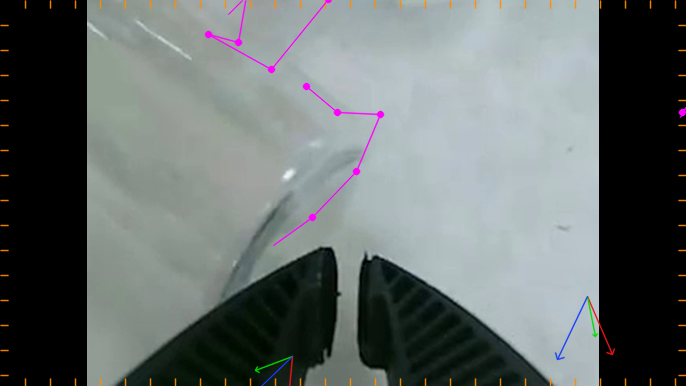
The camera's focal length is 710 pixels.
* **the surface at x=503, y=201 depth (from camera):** 13.5 centimetres
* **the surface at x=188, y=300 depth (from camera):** 14.8 centimetres
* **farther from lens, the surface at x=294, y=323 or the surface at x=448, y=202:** The surface at x=448, y=202
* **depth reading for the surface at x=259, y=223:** 14.4 centimetres
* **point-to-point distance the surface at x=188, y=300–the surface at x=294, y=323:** 4.3 centimetres
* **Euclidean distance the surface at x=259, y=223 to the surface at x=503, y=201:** 4.8 centimetres
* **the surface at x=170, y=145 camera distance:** 14.8 centimetres
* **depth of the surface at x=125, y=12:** 15.0 centimetres
